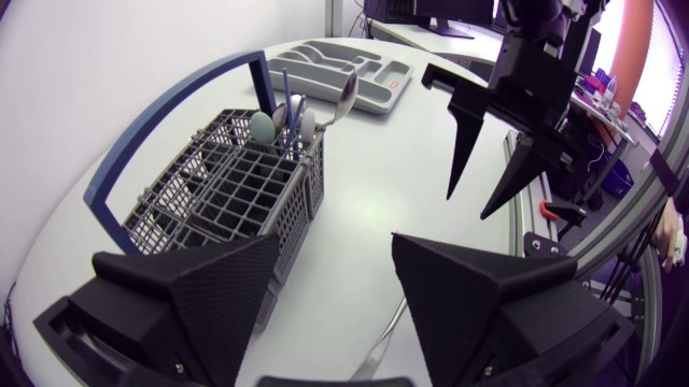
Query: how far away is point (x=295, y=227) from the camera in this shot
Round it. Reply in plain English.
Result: The distance between the lens and point (x=295, y=227) is 10in.
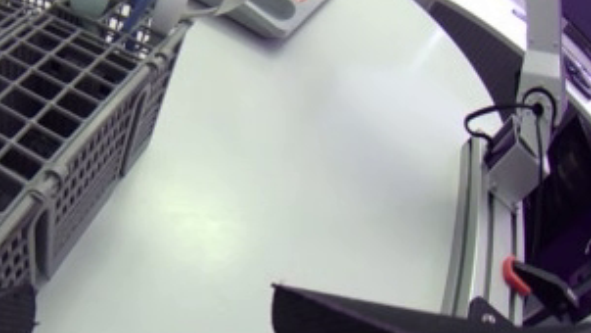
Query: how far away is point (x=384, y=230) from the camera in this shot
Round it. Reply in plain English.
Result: The distance between the lens and point (x=384, y=230) is 16in.
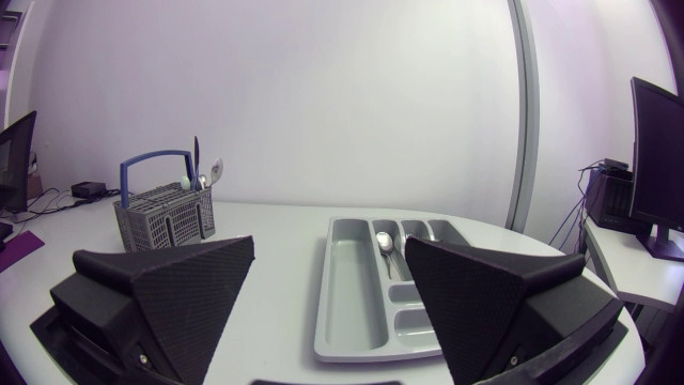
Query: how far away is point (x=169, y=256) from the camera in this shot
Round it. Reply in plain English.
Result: The distance between the lens and point (x=169, y=256) is 2in.
